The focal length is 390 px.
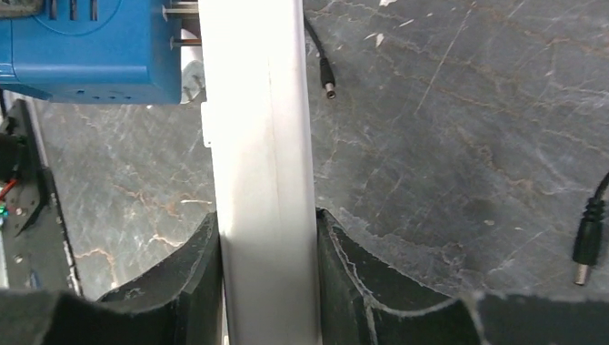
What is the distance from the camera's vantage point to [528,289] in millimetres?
174

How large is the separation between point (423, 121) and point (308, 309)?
13.3 cm

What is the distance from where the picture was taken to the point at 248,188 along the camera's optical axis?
0.378ft

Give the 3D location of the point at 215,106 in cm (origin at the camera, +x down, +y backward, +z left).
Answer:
(-1.9, -11.4, 2.6)

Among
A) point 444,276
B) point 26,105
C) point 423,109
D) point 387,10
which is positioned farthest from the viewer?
point 26,105

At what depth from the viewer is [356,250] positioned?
0.10 m

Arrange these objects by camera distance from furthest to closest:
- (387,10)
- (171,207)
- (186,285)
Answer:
(171,207)
(387,10)
(186,285)

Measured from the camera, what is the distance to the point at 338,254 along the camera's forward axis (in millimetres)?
99

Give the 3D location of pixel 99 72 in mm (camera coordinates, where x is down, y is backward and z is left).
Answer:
(-32, -120, 65)

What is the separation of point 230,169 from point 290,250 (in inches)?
1.17

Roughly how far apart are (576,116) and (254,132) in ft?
0.49

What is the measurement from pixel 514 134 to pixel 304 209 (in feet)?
0.41

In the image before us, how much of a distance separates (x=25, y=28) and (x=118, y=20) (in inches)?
1.12

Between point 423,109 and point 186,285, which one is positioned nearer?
point 186,285

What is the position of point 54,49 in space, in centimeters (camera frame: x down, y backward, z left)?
(-3.8, -11.7, 7.8)

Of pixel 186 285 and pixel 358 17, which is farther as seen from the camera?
pixel 358 17

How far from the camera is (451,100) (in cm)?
20.9

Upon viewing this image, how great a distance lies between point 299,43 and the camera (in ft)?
0.38

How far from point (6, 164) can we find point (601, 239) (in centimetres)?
55.2

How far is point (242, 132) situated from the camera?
114 mm

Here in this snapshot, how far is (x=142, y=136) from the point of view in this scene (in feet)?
1.15

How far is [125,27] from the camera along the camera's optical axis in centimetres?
12.0

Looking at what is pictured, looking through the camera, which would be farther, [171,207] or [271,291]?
[171,207]
